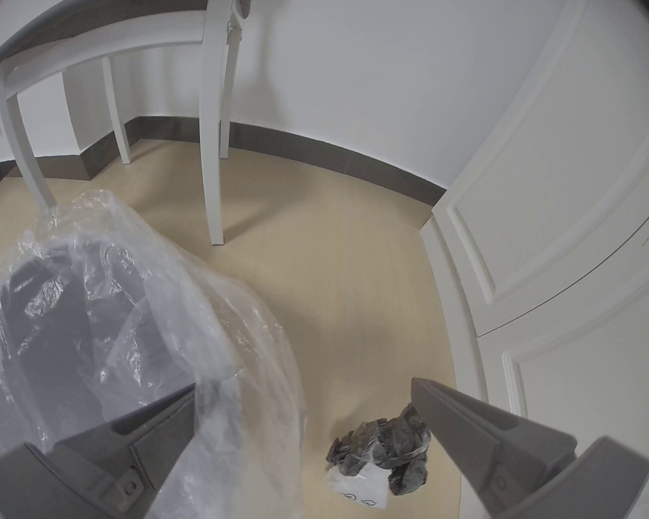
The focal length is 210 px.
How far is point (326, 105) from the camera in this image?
57.6cm

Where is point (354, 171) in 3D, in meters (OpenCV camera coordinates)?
(0.113, -0.322, 0.746)

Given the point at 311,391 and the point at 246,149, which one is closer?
the point at 311,391

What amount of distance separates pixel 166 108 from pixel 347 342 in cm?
90.1

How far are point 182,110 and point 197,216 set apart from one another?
457mm

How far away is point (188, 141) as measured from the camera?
61.7 centimetres

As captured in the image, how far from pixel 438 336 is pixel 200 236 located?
58.5 cm

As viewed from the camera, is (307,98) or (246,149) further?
(246,149)

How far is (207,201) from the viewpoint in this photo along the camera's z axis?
1.052 ft

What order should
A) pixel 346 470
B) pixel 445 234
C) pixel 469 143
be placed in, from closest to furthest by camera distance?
pixel 346 470, pixel 445 234, pixel 469 143

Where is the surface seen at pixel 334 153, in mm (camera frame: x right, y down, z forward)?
(37, -369, 696)

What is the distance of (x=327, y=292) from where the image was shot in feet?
1.385

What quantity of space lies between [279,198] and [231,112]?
360mm

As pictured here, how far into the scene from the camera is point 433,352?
1.348 ft

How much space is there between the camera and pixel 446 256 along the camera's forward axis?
0.527m

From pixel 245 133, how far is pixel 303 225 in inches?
16.26

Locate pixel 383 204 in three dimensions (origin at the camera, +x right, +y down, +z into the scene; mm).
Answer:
(203, -191, 709)

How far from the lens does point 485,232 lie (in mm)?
403

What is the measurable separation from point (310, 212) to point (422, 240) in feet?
1.216

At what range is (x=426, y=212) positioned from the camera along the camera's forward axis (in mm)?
788

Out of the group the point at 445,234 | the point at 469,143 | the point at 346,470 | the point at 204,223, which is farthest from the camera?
the point at 469,143

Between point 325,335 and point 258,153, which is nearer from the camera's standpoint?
point 325,335

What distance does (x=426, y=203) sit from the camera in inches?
32.70
